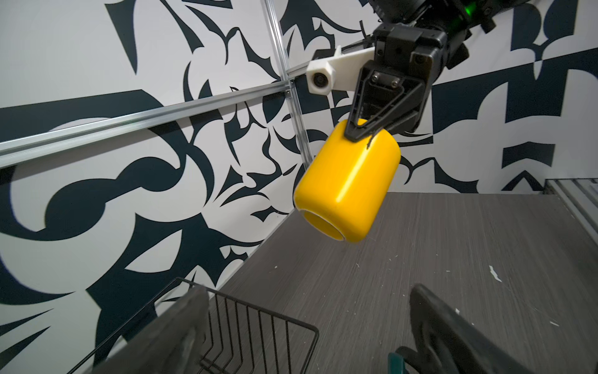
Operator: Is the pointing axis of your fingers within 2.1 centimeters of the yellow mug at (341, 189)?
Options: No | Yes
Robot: No
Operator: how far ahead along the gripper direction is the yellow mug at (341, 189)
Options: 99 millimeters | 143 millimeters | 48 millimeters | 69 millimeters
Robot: 99 millimeters
